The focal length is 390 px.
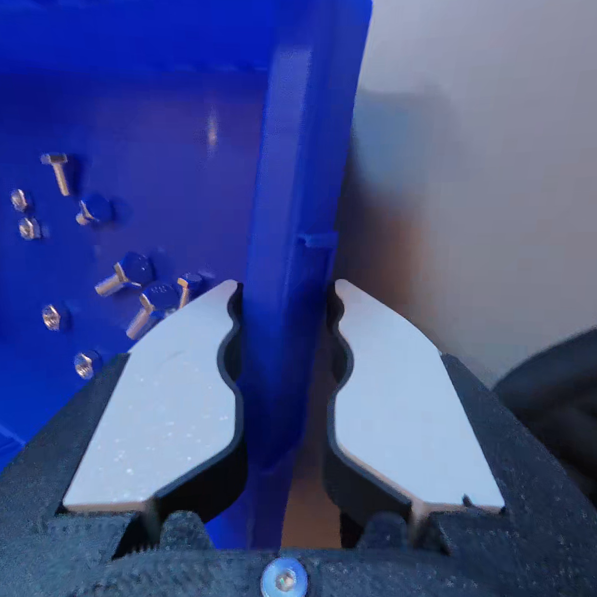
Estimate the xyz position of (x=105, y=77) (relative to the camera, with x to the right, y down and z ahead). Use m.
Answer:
(-0.094, -0.106, 0.193)

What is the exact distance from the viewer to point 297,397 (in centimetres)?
13.1

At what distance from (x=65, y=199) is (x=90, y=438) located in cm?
19.5

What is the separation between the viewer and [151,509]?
0.199 ft

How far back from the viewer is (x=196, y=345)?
3.77 inches

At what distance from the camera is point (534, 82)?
0.12 meters

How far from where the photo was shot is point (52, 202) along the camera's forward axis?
0.23m

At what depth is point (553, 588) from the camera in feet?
0.17

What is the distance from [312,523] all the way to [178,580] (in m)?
0.15

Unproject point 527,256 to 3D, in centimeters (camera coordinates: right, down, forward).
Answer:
(7.0, -1.3, 12.5)

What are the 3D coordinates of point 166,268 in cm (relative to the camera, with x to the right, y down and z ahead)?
(-6.5, -1.4, 19.2)

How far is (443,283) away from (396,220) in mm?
27

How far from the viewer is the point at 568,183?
11.7 cm

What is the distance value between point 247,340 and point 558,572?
8.6cm

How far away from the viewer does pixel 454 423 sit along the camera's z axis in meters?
0.08

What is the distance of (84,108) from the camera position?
20.3 centimetres
